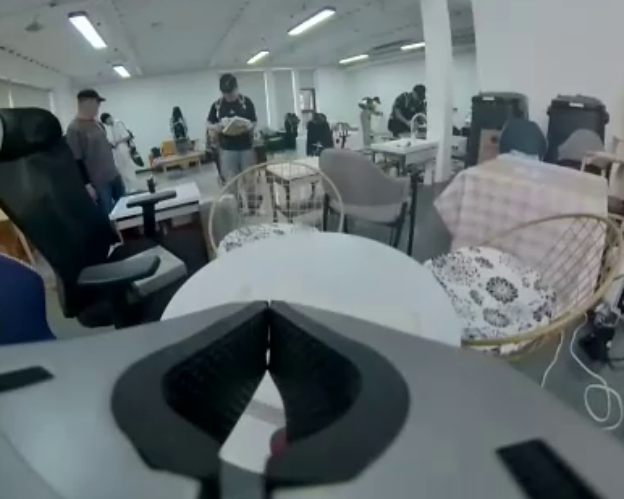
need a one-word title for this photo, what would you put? Workshop
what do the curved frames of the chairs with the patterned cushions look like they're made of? Gold-coloured metal
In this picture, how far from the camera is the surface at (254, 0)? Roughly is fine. about 7 ft
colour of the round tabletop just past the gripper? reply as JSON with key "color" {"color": "white"}
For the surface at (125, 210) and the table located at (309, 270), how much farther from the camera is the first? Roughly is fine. about 3 ft
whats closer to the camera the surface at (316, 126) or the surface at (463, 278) the surface at (463, 278)
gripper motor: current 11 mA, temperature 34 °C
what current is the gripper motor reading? The gripper motor current reads 11 mA.
